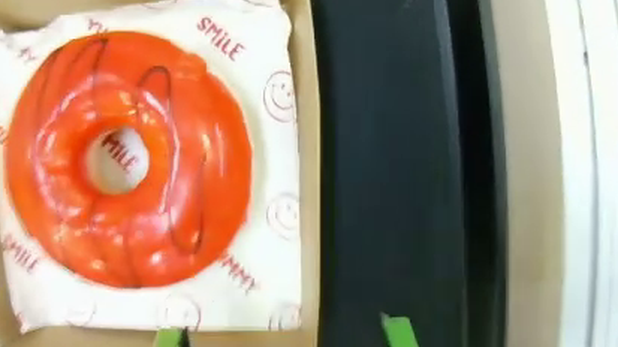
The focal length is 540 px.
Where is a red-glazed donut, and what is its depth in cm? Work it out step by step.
Position in the image: (150, 235)
Edges: (128, 32), (128, 286)
Apparent size = 286 - 32 = 254 px
True size ~ 8.9 cm
Distance = focal length * true size / apparent size = 540 * 8.9 / 254 = 18.9 cm
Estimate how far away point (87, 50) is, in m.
0.18
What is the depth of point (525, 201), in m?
0.19
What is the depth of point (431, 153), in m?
0.20
